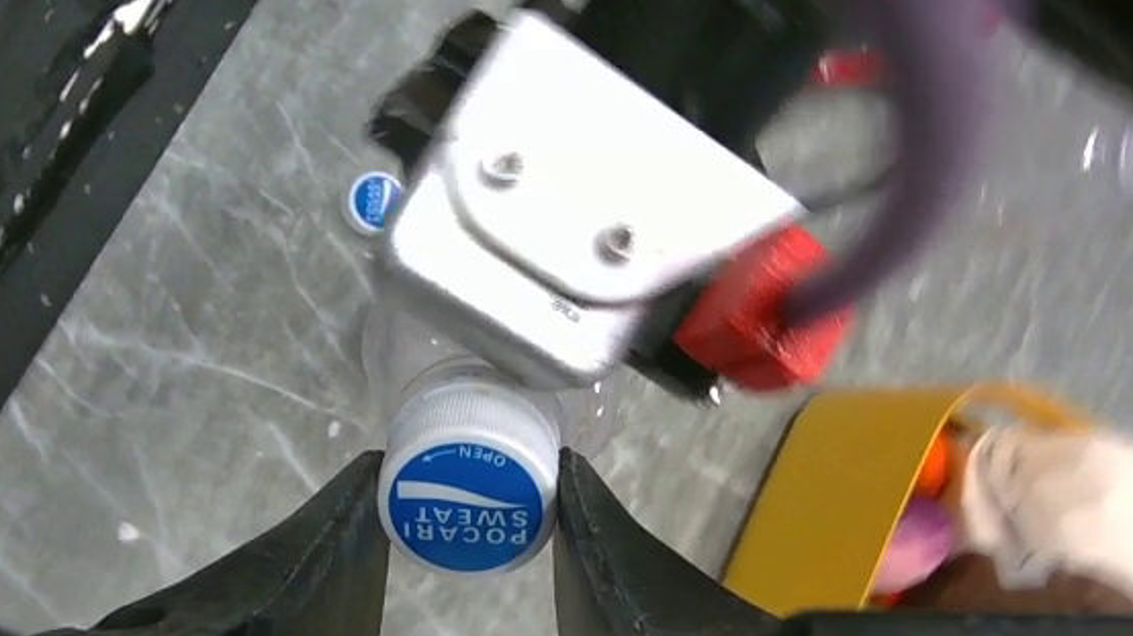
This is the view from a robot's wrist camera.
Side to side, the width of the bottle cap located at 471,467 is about 27 millimeters.
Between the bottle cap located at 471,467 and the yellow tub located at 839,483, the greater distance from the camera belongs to the yellow tub.
